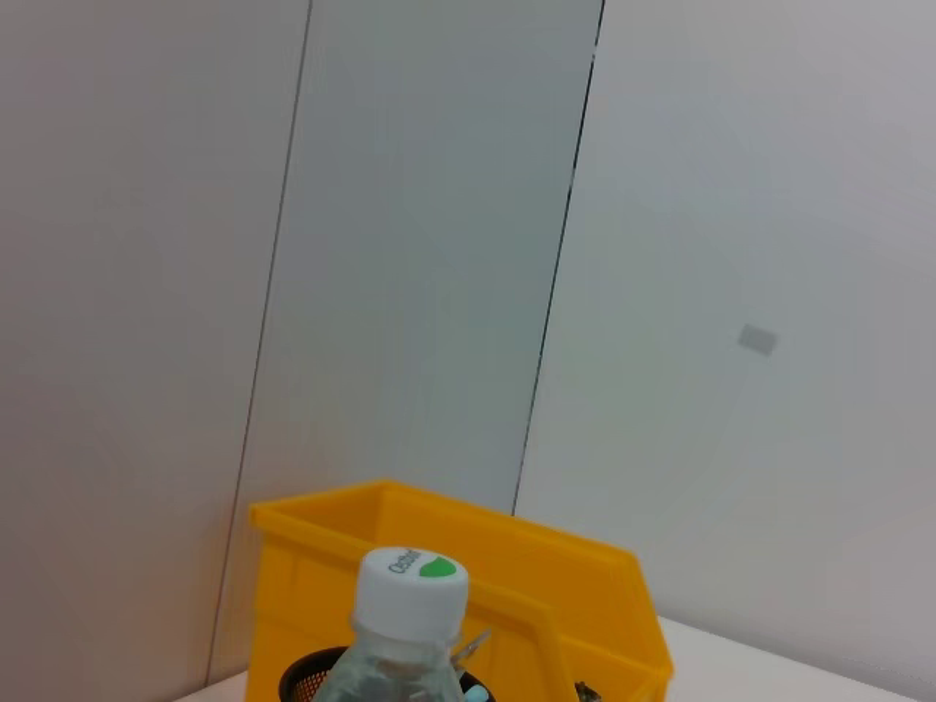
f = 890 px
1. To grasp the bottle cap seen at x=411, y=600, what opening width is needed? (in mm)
31 millimetres
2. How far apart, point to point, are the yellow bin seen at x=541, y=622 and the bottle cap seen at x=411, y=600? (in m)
0.192 metres
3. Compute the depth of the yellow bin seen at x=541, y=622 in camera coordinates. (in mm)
421 millimetres
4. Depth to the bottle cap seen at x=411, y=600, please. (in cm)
24.6 centimetres
